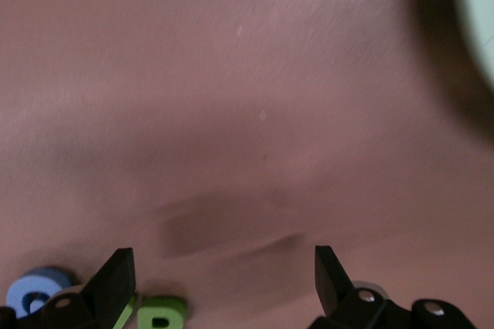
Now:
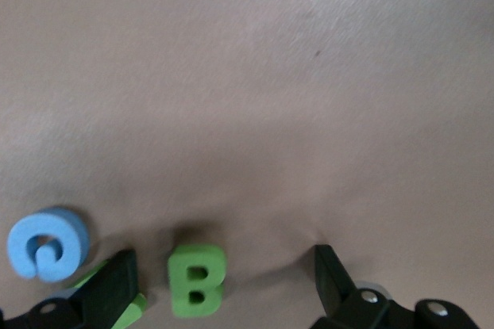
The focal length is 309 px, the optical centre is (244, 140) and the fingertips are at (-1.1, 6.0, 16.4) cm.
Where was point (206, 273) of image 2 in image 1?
[168, 323]
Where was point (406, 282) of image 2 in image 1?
out of view
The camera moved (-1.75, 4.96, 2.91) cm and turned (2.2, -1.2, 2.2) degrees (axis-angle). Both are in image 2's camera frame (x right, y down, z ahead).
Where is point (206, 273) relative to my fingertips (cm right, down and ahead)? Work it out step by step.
In image 1: (168, 323)
Lens distortion: small
Without the rotation = (168, 323) rotated by (-2.2, 1.2, -2.2) degrees = (181, 341)
Disparity in y = 341 − 273 = 68 px
Pixels from centre = 341 − 140 = 201 px
Depth = (focal length × move down − pixels from centre × move ahead) / disparity = (309 × 4.96 − 201 × 2.91) / 68 = (1532.64 − 584.91) / 68 = 947.73 / 68 = 13.9 cm
Right of the camera = (x − centre x) × depth / focal length = (206 − 244) × 13.9 / 309 = -1.7 cm
Down from the camera = (y − centre y) × depth / focal length = (273 − 140) × 13.9 / 309 = 6.0 cm
Offset = (right, down, depth) − fingertips = (-1.7, 6.0, 13.9) − (-1.1, 6.0, 16.4) = (-0.6, 0.0, -2.5) cm
Between the fingers? yes
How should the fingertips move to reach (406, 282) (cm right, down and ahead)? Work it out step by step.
In image 1: out of view, so can't triangulate
Depth by eye ≈ 14.6 cm
Right of the camera = (x − centre x) × depth / focal length = (406 − 244) × 14.6 / 309 = 7.7 cm
Down from the camera = (y − centre y) × depth / focal length = (282 − 140) × 14.6 / 309 = 6.7 cm
Offset = (right, down, depth) − fingertips = (7.7, 6.7, 14.6) − (-1.1, 6.0, 16.4) = (8.8, 0.7, -1.8) cm
Between the fingers? no
